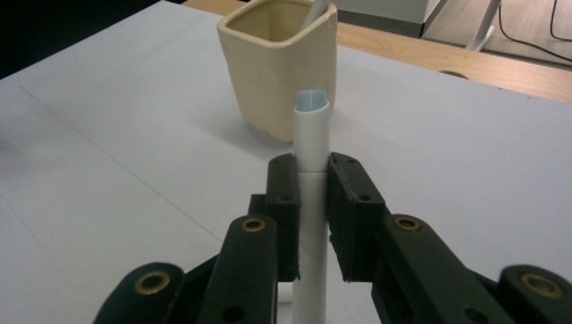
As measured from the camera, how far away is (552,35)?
57.01 inches

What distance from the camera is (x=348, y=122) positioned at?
0.990 ft

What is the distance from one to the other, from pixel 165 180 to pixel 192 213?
0.052 metres

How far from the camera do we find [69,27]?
2.344 feet

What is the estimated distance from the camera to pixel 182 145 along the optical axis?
1.002ft

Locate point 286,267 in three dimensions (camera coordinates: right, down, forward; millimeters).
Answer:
(0, 27, 75)

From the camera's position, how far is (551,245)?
20.4 cm

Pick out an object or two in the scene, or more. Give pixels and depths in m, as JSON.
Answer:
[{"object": "white pen", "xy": [312, 188], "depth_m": 0.093}, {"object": "cream square cup", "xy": [283, 64], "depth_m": 0.217}]

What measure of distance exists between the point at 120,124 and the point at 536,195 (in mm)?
410

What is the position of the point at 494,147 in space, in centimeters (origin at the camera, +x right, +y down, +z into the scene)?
(18.8, -1.2, 26.2)

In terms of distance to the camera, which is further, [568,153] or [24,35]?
[24,35]

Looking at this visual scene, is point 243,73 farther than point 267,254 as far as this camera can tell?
Yes

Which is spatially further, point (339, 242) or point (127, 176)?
point (127, 176)

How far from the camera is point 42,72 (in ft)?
1.438

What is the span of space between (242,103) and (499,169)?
23.6cm

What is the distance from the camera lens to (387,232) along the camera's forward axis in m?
0.068

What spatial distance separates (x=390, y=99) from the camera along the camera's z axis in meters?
0.318
